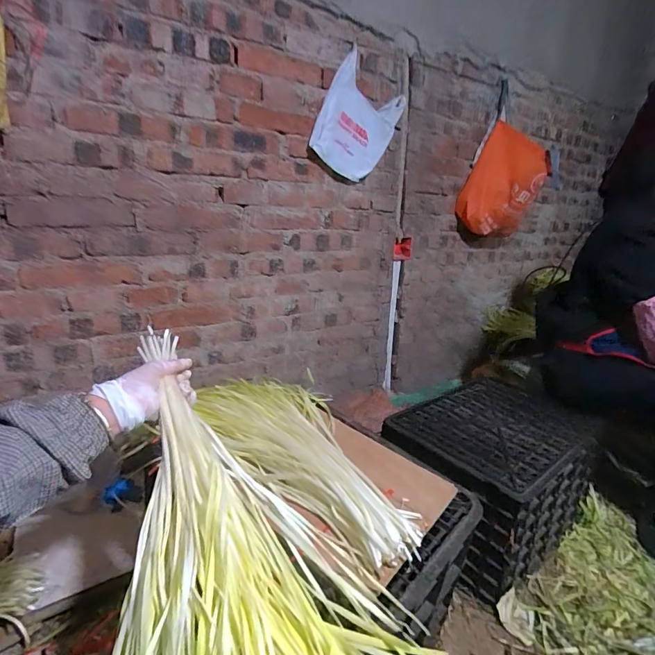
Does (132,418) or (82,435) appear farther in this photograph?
(132,418)

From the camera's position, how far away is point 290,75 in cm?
109.8

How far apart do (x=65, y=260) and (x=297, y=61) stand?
0.81 m

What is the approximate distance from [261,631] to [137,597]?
0.418 feet

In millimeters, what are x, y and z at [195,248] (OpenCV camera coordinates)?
(-343, -204, 1033)

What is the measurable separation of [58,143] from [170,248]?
0.30 m

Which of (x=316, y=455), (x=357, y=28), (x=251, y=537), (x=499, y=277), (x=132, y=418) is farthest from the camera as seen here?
(x=499, y=277)

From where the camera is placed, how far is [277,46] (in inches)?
42.37

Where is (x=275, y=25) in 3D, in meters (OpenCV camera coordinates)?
(-0.135, -0.791, 1.043)

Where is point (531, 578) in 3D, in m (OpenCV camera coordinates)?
(0.440, 0.541, 0.859)

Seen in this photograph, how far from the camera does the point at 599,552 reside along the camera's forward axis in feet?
3.04

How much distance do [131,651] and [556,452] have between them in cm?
86.1

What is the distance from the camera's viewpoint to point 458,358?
6.081 feet

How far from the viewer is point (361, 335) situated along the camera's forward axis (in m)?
1.48

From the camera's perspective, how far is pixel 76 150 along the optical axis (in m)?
0.85

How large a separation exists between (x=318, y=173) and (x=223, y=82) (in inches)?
13.61

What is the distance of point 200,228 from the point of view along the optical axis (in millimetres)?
1036

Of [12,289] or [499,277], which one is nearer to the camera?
[12,289]

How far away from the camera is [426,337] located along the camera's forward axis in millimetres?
1634

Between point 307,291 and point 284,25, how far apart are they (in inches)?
28.74

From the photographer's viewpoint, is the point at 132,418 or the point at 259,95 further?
the point at 259,95

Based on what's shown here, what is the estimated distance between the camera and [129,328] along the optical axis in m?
1.00

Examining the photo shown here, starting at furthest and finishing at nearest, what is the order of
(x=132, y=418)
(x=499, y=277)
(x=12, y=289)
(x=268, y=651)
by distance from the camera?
(x=499, y=277)
(x=12, y=289)
(x=132, y=418)
(x=268, y=651)
